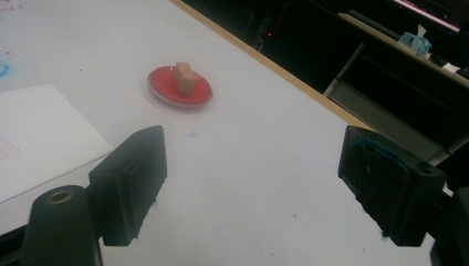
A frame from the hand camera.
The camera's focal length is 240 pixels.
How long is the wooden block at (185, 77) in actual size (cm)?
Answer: 3.8 cm
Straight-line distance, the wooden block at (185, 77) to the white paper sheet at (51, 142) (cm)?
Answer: 13.8 cm
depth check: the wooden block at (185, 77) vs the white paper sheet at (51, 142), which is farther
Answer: The wooden block
